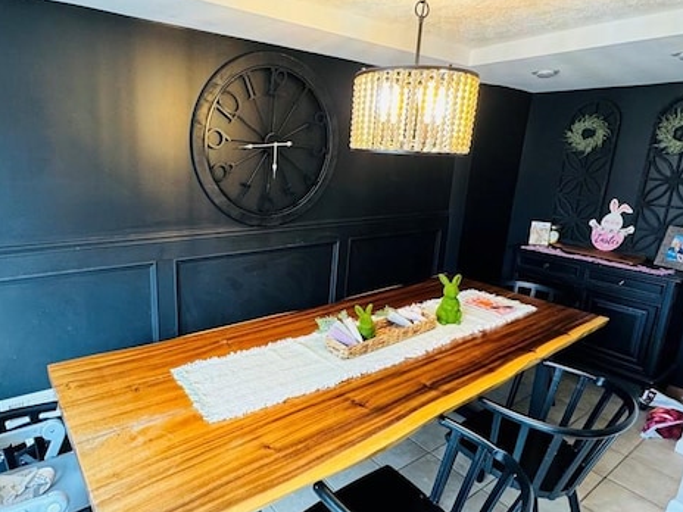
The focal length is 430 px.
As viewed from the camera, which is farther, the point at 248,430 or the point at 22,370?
the point at 22,370

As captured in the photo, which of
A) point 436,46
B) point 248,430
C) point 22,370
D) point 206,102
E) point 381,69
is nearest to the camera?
point 248,430

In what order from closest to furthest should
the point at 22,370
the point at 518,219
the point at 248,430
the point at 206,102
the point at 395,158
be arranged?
the point at 248,430 < the point at 22,370 < the point at 206,102 < the point at 395,158 < the point at 518,219

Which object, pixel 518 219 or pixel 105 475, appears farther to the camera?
pixel 518 219

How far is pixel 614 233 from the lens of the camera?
3.50 m

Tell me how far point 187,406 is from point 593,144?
364 centimetres

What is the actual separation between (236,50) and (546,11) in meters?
1.56

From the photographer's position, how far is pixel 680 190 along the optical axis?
331 cm

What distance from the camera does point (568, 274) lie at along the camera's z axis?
11.3ft

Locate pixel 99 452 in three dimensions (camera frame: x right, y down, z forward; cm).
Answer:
(-66, 53, 111)

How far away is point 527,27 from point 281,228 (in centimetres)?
176

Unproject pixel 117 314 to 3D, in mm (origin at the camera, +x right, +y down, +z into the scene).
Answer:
(-1184, 306, 2155)

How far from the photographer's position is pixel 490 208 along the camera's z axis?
4.06 metres

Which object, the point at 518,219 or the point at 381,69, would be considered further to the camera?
the point at 518,219

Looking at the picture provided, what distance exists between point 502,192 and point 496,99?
818 millimetres

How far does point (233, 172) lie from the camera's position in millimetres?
2465

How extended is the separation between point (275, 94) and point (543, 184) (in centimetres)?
260

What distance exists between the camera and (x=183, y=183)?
228 centimetres

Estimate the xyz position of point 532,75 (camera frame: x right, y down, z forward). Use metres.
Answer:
(1.30, -1.26, 3.19)

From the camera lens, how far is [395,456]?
93.6 inches

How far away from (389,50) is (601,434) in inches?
84.0

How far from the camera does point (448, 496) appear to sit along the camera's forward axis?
84.9 inches

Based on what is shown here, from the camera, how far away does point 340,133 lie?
2.91m
